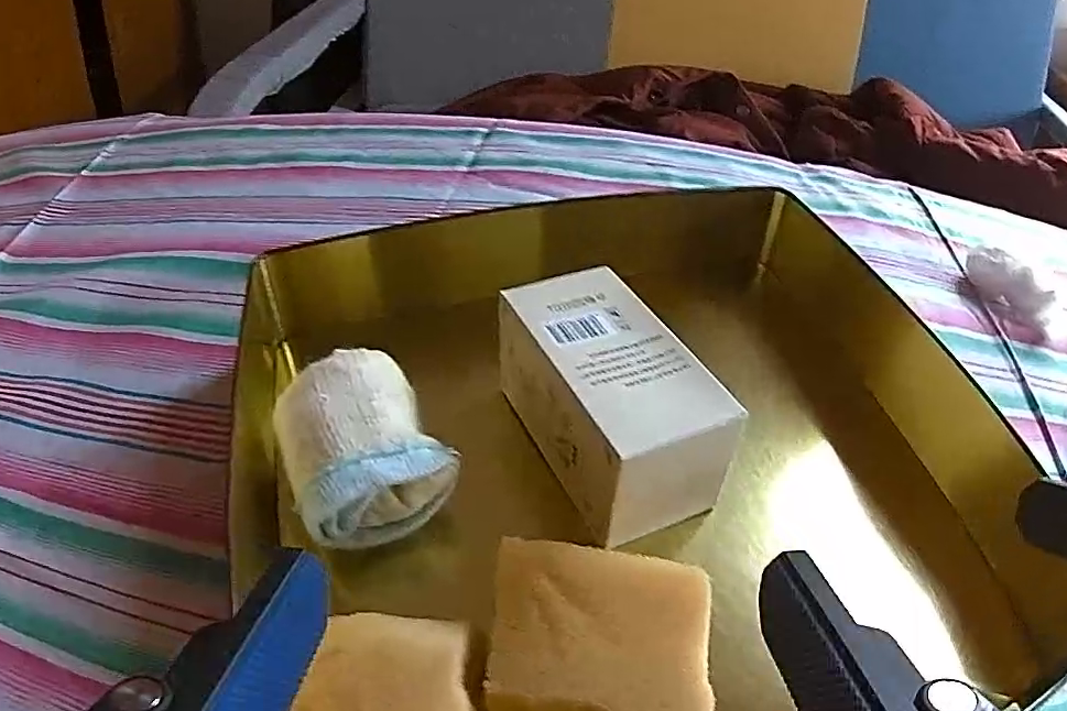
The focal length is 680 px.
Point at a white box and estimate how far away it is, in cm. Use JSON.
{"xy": [618, 400], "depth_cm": 22.6}
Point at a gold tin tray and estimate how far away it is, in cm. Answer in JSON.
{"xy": [929, 363], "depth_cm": 26.1}
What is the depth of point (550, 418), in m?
0.25
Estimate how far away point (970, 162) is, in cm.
61.6
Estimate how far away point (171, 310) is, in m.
0.34
